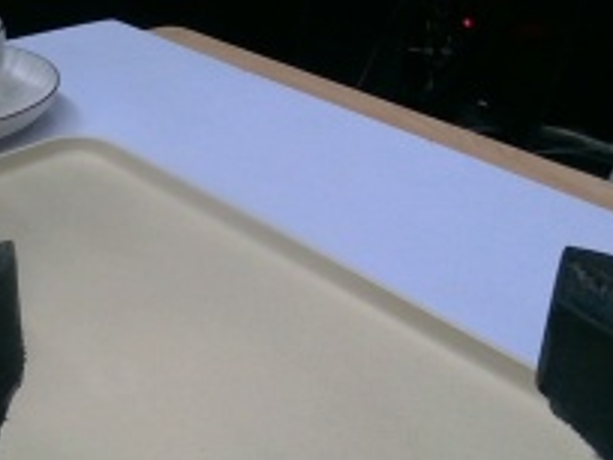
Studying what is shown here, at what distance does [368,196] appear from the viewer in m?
0.447

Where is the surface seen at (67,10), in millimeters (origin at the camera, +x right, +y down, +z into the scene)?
(-384, -353, 1014)

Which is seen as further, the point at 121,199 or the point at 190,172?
the point at 190,172

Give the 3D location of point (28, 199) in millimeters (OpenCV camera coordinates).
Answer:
(-168, -18, 376)

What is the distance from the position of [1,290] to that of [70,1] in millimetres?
1058

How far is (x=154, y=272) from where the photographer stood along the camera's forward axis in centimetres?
33.8

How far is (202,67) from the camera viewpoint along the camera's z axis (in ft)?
2.011

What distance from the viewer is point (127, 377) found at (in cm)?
27.5

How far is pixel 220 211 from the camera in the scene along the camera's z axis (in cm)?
38.9

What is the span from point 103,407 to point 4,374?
0.188 m

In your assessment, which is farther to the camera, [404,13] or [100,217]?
[404,13]

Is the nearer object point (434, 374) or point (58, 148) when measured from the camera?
point (434, 374)

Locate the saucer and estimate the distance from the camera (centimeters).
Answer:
(16, 94), 46.8 centimeters

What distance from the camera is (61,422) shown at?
0.248m

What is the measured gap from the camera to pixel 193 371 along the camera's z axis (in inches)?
11.19

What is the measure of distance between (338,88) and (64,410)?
0.472m

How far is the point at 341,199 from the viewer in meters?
0.439

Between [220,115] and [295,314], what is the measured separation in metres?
0.247
